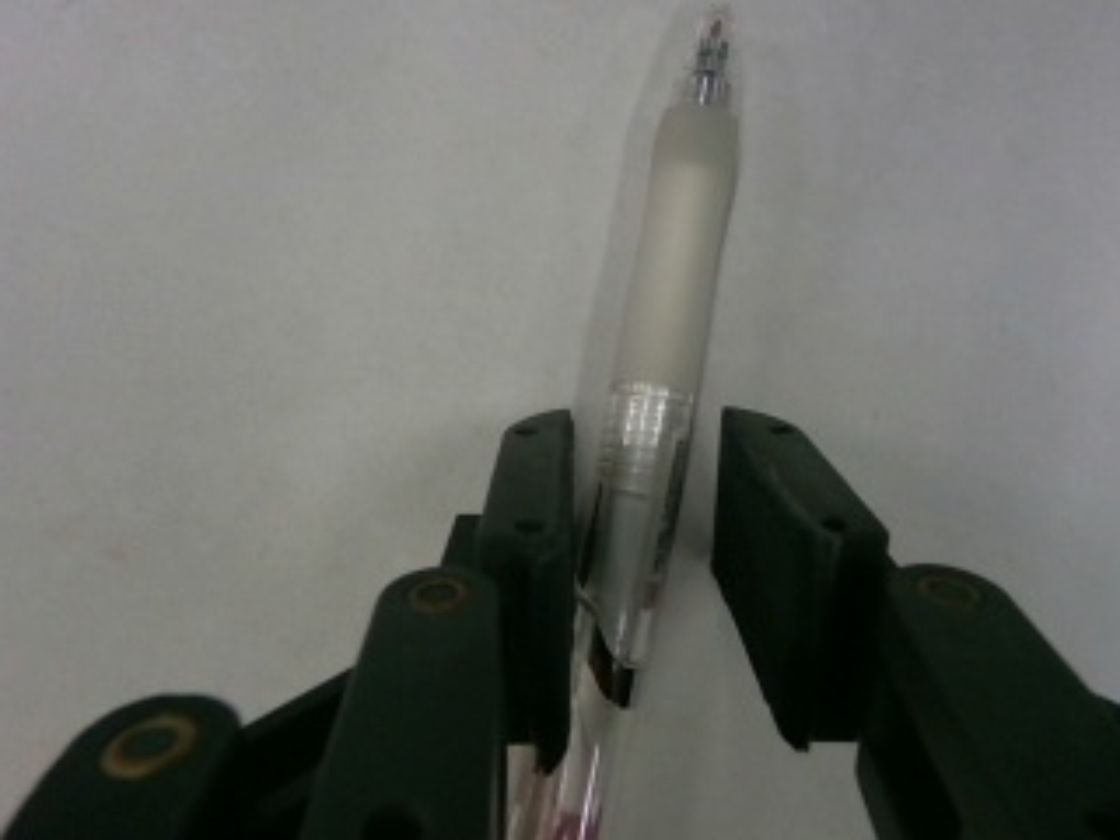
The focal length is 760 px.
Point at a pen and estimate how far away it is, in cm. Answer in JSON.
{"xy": [694, 148], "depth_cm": 10.8}
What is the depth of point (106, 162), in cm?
10.9
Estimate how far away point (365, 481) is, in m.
0.110
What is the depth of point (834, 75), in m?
0.113
